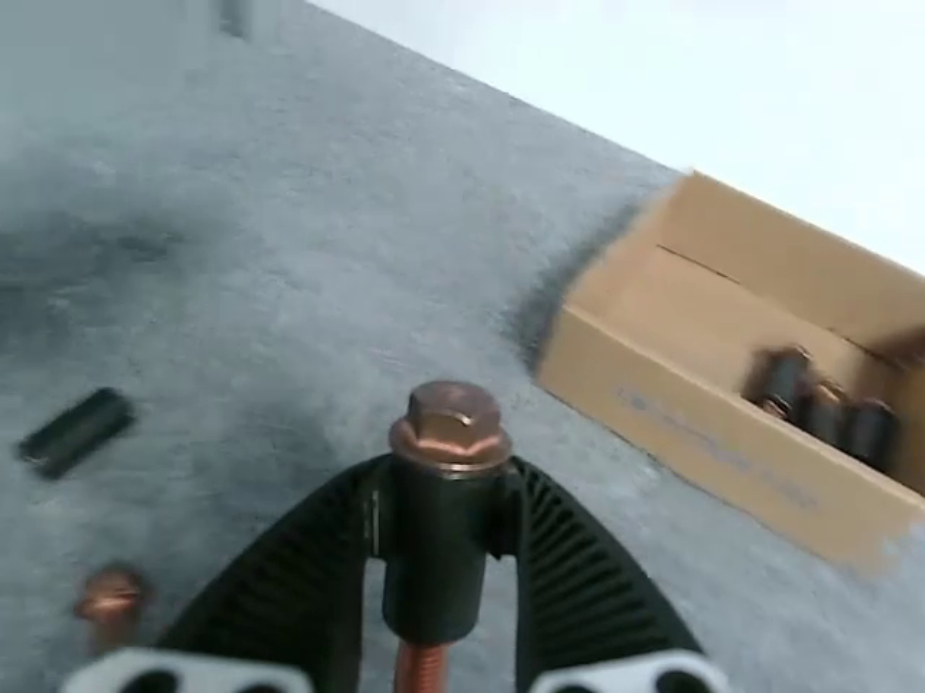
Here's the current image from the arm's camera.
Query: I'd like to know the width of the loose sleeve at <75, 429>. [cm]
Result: 1.7
